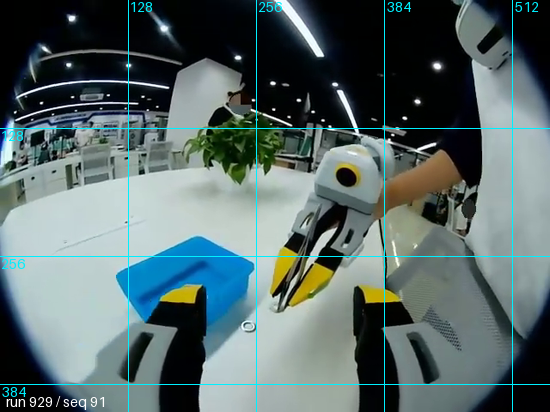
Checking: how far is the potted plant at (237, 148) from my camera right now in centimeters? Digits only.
56.7
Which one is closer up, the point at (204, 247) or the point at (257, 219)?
point at (204, 247)
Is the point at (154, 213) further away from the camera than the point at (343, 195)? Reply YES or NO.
YES.
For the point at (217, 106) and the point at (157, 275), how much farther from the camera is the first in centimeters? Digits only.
269.6
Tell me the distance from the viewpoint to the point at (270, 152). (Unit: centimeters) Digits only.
66.2
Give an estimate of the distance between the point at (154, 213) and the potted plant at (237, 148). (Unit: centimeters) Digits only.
33.6
